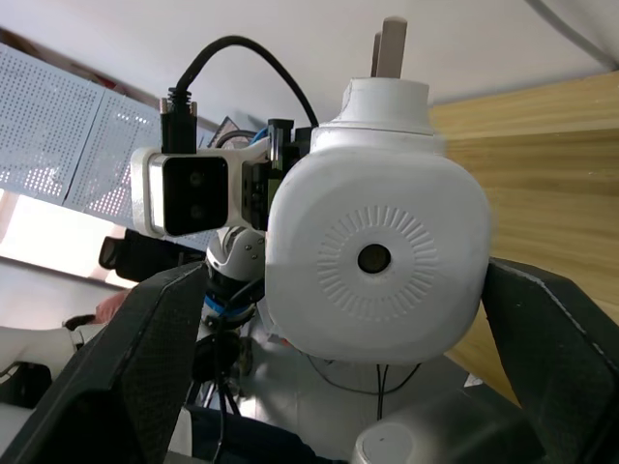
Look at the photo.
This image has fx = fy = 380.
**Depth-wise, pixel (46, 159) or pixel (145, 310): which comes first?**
pixel (145, 310)

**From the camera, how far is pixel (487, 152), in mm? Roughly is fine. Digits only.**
413

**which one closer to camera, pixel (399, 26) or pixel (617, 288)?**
pixel (399, 26)

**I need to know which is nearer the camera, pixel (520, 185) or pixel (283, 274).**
pixel (283, 274)

